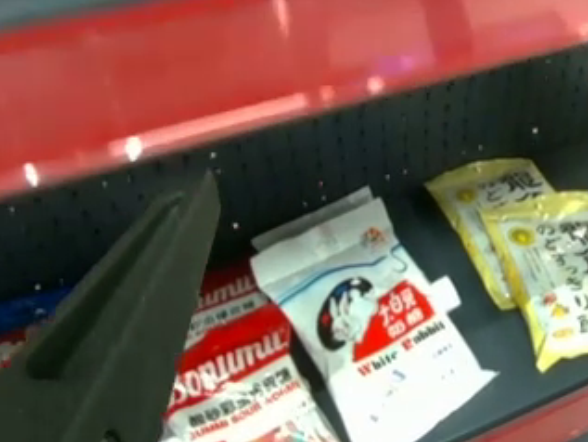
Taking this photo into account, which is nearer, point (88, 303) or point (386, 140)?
point (88, 303)

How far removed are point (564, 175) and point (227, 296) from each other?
0.408m

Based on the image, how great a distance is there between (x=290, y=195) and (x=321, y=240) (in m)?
0.080

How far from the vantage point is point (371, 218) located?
1.977 feet

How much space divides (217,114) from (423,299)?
39.0 centimetres

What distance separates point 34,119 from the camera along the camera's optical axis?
184 millimetres

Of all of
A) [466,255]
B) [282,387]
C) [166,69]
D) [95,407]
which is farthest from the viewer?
[466,255]

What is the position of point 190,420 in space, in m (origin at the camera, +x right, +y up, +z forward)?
(-0.080, -0.160, 0.509)

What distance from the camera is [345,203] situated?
0.659m

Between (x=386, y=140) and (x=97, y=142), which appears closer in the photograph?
(x=97, y=142)

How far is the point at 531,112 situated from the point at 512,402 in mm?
339

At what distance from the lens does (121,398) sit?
9.1cm

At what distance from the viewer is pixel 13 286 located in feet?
2.062

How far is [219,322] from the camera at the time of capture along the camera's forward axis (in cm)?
56.8

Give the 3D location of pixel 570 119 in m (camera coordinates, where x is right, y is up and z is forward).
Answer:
(0.336, 0.124, 0.694)

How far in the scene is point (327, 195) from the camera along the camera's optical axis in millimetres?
665

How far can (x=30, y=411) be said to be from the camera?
0.081 metres

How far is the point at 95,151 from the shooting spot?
0.189 metres

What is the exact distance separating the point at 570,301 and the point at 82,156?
0.477m

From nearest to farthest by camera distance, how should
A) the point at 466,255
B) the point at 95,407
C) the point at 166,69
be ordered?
the point at 95,407 → the point at 166,69 → the point at 466,255

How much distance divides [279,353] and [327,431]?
7.5 centimetres

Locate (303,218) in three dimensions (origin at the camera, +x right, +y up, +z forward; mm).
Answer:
(13, 3, 654)

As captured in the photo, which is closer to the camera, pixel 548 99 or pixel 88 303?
pixel 88 303
